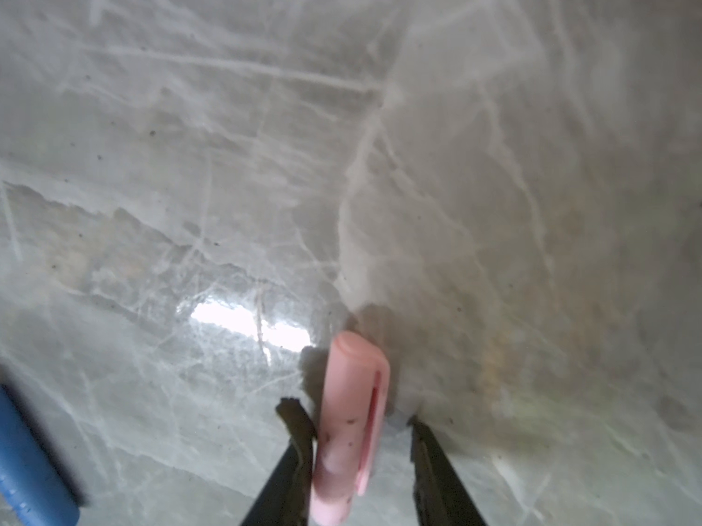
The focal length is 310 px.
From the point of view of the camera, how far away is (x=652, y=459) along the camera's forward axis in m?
0.087

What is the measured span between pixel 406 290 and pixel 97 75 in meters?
0.088

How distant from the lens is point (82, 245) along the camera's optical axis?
0.090 m

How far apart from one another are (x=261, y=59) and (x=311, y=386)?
8.1cm

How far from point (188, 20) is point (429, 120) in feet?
0.185

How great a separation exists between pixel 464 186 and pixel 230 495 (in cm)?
12.5

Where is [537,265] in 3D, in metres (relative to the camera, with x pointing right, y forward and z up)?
(0.046, 0.075, -0.001)

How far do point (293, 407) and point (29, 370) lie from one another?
9.0cm

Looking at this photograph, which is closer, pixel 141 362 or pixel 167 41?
pixel 167 41

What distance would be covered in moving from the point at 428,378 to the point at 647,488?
2.90 inches

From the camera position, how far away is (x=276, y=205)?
0.080 metres

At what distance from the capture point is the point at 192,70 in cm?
7.3

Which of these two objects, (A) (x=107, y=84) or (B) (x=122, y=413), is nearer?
(A) (x=107, y=84)

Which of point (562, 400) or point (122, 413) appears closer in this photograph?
point (562, 400)

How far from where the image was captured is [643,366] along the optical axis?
7.9 centimetres

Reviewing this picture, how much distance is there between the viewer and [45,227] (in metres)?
0.090

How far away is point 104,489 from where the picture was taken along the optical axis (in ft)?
0.400

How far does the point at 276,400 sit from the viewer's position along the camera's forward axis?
9.8cm

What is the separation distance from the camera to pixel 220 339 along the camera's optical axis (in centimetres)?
9.4

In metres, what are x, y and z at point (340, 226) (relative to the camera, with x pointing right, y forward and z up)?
(-0.002, 0.079, 0.008)

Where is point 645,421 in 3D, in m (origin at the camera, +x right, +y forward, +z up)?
(0.082, 0.084, -0.041)
